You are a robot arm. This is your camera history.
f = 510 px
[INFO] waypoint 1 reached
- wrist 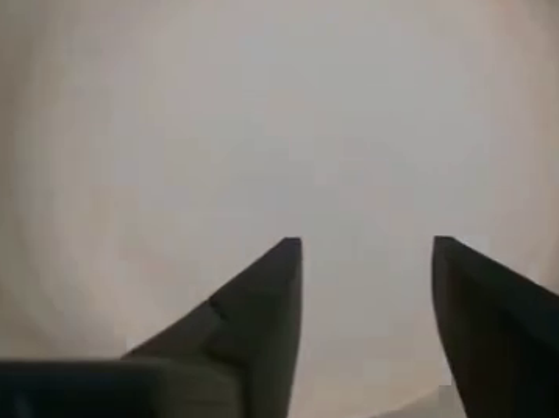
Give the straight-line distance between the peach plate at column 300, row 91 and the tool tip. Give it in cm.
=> 10 centimeters
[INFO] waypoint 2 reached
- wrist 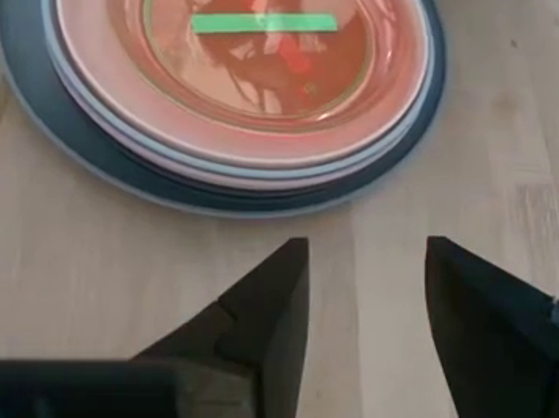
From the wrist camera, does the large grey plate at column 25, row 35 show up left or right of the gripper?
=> left
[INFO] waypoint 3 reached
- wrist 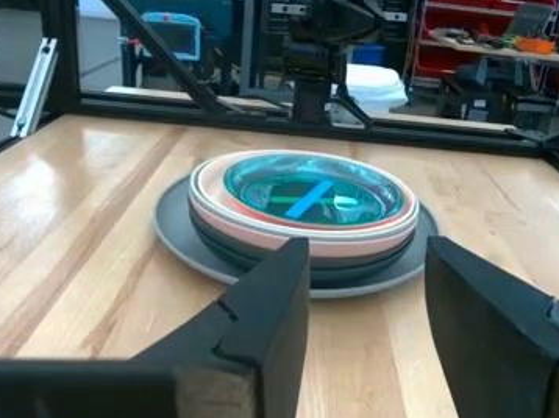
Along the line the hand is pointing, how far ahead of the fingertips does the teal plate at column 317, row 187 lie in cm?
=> 34 centimeters
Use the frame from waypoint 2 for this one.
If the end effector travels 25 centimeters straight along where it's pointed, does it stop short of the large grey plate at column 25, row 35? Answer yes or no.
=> no
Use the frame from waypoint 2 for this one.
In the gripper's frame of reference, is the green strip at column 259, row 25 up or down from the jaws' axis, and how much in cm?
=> up: 3 centimeters
